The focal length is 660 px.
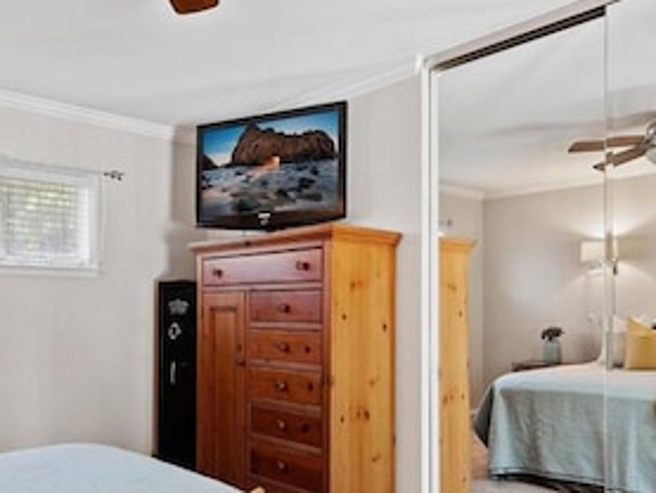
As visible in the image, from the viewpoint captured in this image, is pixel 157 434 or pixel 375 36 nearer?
pixel 375 36

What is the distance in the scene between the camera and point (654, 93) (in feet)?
8.26

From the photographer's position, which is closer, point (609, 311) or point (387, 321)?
point (609, 311)

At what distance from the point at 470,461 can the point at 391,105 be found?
182 centimetres

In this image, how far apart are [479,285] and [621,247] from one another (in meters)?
0.75

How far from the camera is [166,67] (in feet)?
10.6

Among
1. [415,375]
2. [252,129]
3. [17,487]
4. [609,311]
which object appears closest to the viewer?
[17,487]

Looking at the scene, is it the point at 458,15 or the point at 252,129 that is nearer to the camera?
the point at 458,15

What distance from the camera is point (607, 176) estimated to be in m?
2.66

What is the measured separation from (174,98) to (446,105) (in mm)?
1518

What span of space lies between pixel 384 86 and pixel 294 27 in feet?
2.35

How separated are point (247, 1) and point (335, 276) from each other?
47.7 inches

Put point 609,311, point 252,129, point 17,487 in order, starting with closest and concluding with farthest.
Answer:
point 17,487 → point 609,311 → point 252,129

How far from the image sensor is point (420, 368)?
3132 millimetres

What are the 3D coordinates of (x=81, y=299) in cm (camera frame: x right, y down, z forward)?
(-144, 31, 378)

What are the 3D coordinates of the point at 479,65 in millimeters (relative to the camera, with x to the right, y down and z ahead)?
(694, -829, 3050)

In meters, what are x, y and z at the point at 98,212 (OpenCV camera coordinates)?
(-1.37, -0.20, 3.89)

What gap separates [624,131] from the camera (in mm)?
2600

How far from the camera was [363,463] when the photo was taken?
3044mm

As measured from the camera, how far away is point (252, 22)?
272 cm

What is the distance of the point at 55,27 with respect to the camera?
2.76 m

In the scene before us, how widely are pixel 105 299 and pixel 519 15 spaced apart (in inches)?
107

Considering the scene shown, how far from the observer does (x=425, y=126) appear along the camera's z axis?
3.18 metres
